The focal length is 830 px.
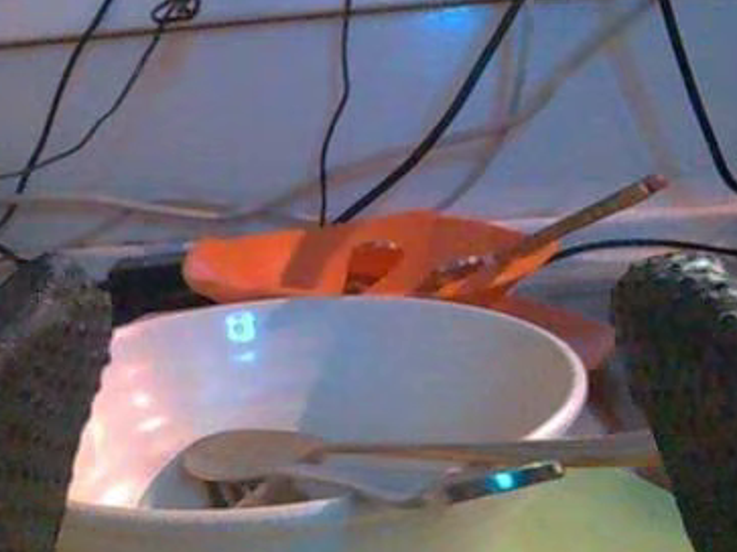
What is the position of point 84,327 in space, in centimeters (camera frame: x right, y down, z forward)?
(-3.2, 0.6, 9.0)

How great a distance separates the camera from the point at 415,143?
1.949 ft

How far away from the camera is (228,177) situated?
23.87 inches

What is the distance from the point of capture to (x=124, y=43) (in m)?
0.589

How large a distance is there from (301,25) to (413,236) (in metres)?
0.186

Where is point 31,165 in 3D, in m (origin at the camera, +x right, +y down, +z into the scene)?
(-0.260, -0.085, 0.611)

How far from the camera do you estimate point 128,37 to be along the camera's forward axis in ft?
1.930

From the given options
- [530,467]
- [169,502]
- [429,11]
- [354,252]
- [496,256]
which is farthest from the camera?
[429,11]

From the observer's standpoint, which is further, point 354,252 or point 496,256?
point 354,252

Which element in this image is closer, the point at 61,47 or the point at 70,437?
the point at 70,437

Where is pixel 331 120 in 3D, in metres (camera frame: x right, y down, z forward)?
(-0.027, -0.112, 0.591)

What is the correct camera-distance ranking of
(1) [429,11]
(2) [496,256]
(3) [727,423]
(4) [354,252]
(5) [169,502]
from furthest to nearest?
1. (1) [429,11]
2. (4) [354,252]
3. (2) [496,256]
4. (5) [169,502]
5. (3) [727,423]

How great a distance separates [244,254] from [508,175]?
22.6 centimetres

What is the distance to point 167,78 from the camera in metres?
0.593

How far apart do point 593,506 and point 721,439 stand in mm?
196

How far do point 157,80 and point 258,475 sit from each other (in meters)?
0.444

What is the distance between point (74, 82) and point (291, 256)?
0.239 meters

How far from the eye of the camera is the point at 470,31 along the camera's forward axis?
0.580m

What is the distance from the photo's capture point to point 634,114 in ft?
1.957

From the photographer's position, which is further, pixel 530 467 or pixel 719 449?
pixel 530 467

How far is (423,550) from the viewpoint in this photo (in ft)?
0.504

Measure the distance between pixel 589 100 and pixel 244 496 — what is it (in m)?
0.459

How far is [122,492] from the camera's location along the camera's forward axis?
0.235 metres
